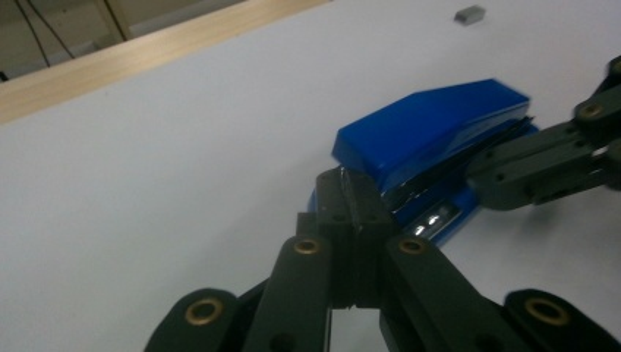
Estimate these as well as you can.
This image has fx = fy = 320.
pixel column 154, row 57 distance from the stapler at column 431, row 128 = 26.9 cm
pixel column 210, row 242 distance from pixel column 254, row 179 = 4.1 cm
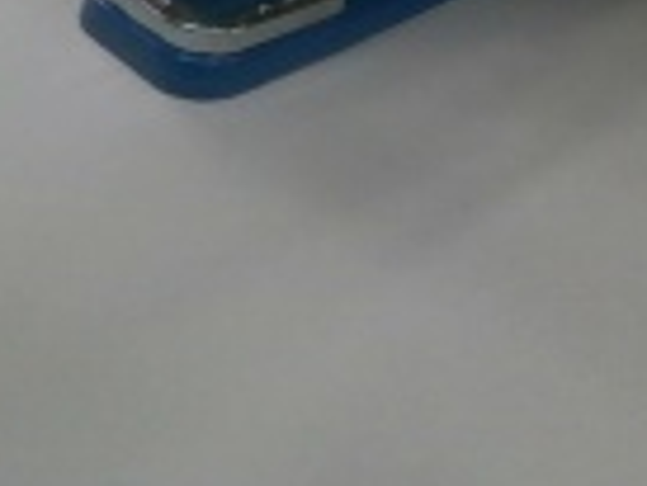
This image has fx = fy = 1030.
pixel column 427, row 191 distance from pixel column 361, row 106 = 3.3 cm
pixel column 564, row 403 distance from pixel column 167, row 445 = 7.1 cm
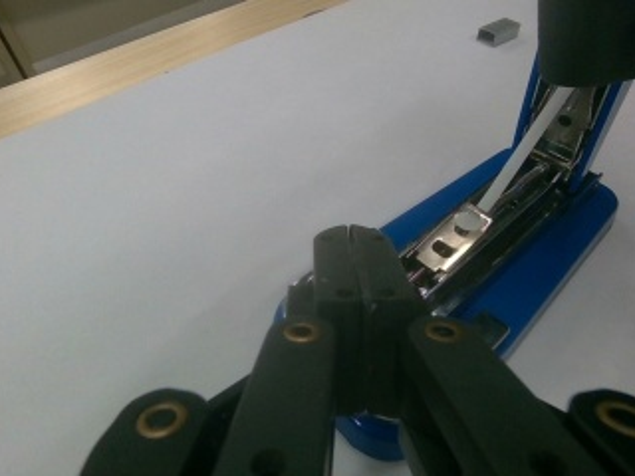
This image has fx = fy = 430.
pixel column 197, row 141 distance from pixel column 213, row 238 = 6.4 cm
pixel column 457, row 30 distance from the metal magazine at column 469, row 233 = 20.6 cm
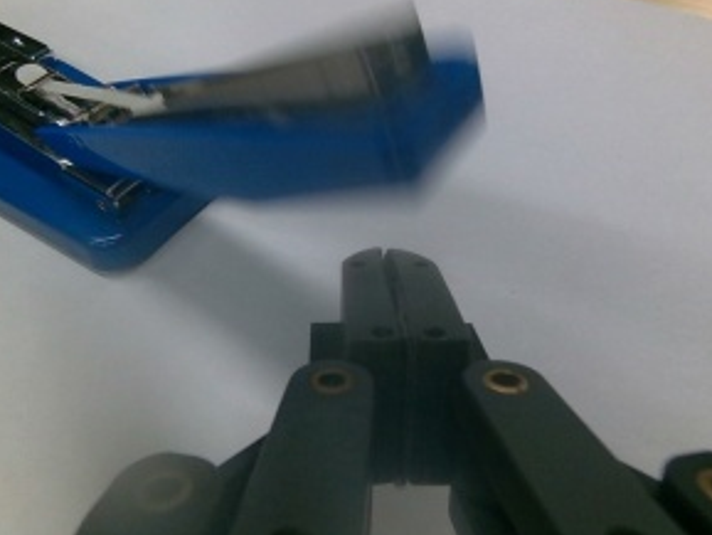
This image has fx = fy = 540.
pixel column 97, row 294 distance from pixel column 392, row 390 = 9.6 cm
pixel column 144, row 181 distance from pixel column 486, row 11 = 16.3 cm
